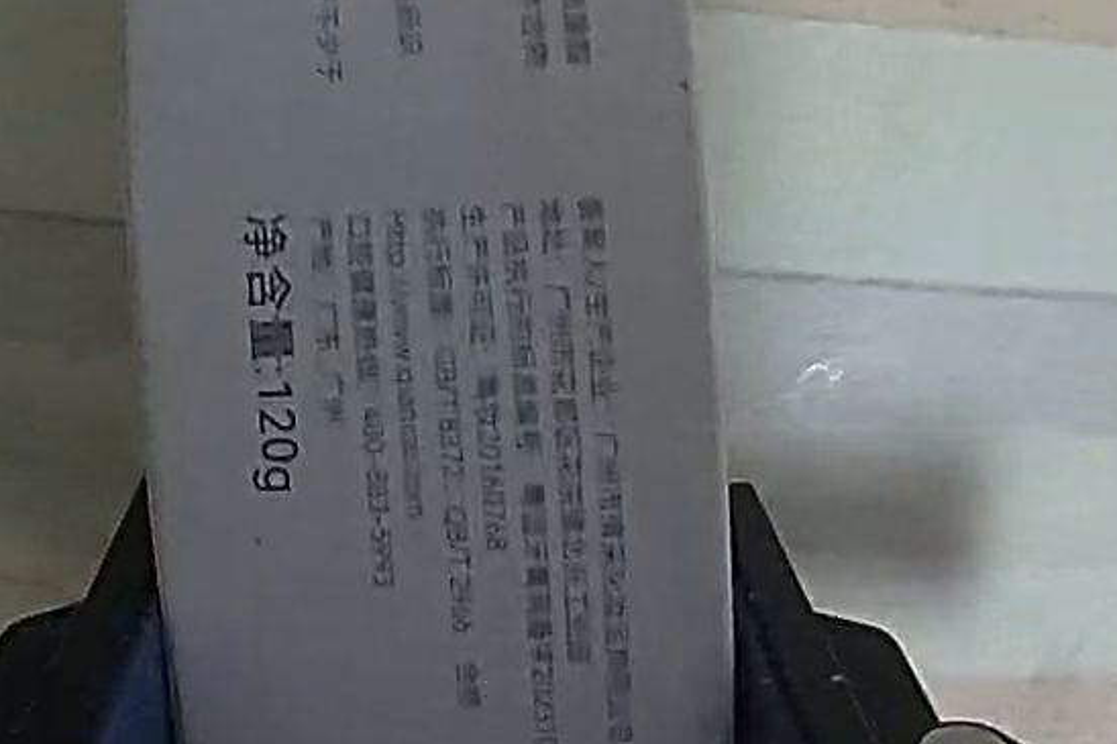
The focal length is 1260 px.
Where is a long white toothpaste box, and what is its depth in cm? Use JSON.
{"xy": [412, 111], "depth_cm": 9.3}
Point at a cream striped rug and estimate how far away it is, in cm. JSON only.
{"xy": [1067, 72], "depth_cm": 18.7}
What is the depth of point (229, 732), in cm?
9.2
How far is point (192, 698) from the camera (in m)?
0.09
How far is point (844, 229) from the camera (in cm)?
19.1
